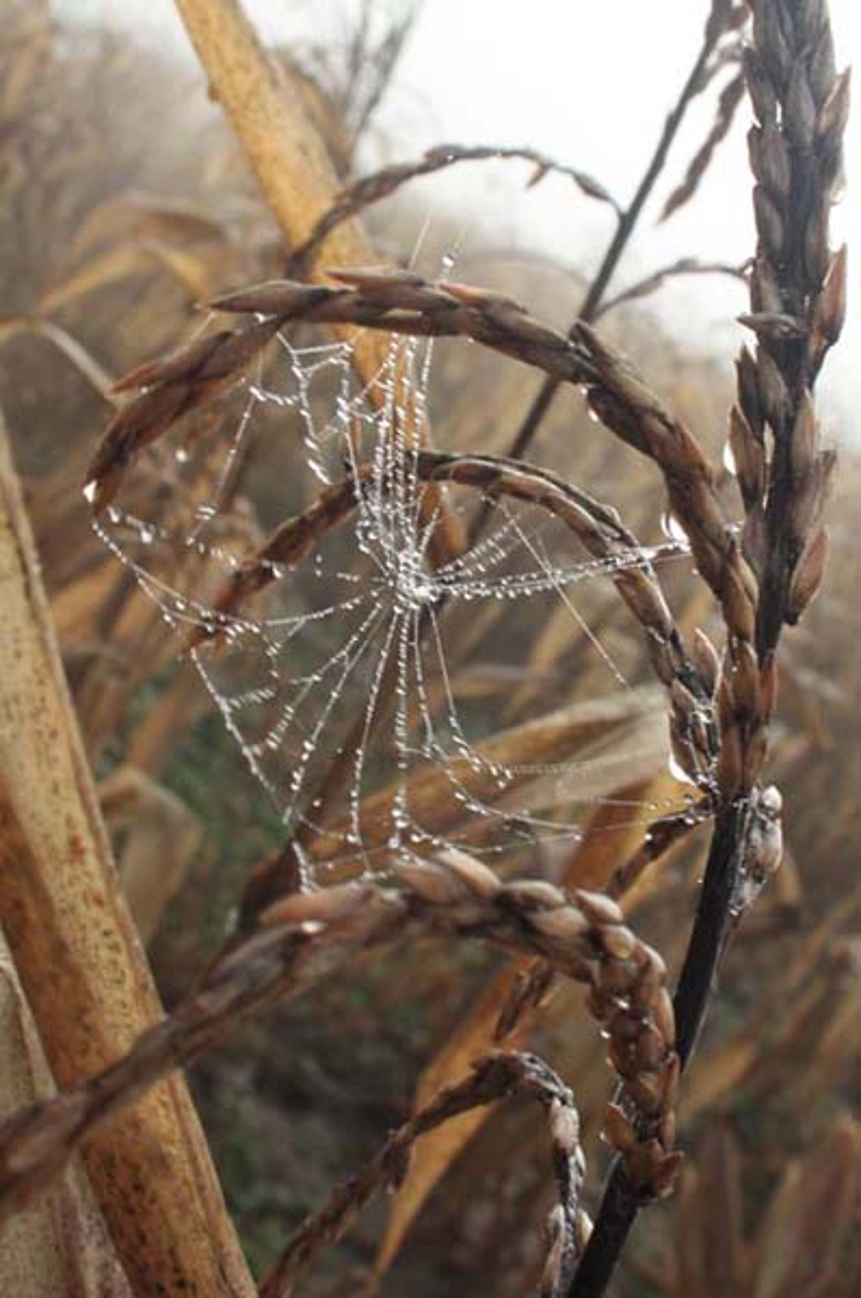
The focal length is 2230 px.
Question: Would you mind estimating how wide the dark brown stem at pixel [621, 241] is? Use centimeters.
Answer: about 0.3 centimetres

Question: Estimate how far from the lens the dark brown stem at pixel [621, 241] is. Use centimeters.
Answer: about 42.9 centimetres

